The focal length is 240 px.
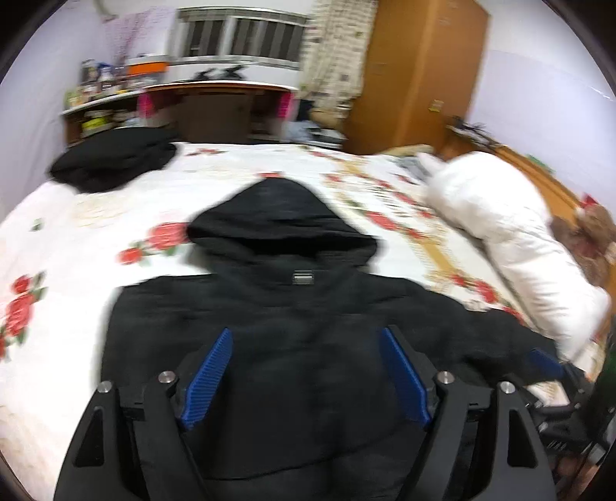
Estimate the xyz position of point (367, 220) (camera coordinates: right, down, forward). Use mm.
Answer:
(166, -117, 601)

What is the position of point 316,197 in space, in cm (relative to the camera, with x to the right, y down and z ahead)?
(2.3, -13.1, 45.1)

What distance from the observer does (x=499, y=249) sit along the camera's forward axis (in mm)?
538

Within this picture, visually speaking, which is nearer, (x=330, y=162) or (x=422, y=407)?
(x=422, y=407)

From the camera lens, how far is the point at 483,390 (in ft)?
0.20

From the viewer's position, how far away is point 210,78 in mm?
1086

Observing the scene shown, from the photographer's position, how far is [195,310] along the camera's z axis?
0.23 meters

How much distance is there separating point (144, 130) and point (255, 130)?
871 mm

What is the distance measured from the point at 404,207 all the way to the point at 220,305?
0.71 meters

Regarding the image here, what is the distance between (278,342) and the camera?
22.3 cm

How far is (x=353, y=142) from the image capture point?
1596 millimetres

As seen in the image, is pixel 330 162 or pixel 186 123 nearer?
pixel 330 162

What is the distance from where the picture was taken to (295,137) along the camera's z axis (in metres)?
1.38

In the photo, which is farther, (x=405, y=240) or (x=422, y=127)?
(x=422, y=127)

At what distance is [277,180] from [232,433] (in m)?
0.43

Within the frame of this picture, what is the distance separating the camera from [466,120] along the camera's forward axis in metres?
1.12

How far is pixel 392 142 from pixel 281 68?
3.418 feet

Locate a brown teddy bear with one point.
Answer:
(589, 235)
